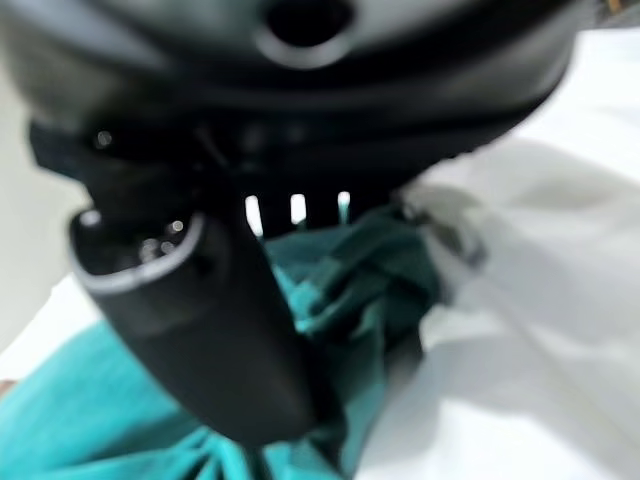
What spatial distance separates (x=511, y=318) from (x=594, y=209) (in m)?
0.067

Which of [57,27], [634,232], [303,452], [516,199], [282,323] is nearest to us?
[57,27]

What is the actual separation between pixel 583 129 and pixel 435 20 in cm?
16.4

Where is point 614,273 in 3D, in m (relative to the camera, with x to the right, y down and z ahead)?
(0.108, 0.009, 0.110)

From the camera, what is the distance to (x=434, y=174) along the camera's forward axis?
0.536 ft

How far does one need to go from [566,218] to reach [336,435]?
0.131m

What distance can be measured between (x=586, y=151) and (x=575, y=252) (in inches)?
2.35

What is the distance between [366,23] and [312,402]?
0.264 ft

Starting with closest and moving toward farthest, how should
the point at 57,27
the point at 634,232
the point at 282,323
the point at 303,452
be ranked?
the point at 57,27 → the point at 282,323 → the point at 303,452 → the point at 634,232

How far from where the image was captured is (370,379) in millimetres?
92

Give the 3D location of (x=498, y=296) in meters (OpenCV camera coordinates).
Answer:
(0.071, 0.018, 0.119)

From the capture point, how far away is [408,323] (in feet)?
0.367

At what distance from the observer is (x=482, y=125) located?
0.193 feet

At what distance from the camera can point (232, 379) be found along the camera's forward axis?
0.063m

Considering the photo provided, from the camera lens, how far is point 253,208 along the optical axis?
9.9 cm

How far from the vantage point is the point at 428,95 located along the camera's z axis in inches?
1.97

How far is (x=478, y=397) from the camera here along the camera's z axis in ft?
0.316

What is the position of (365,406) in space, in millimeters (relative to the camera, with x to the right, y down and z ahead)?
(14, 47, 90)

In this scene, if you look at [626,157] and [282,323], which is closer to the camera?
[282,323]

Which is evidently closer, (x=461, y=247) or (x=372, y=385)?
(x=372, y=385)

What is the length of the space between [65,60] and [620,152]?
200 millimetres

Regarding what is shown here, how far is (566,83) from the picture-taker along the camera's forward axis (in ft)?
0.580

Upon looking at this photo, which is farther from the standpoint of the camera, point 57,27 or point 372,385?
point 372,385
